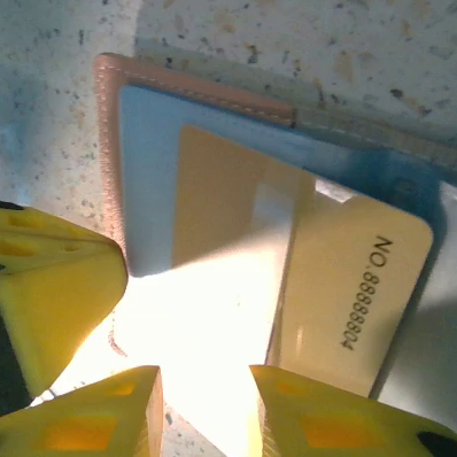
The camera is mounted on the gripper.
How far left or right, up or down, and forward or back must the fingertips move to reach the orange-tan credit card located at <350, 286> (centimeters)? right by 2.6 cm, then up by 2.7 cm, then back by 0.3 cm
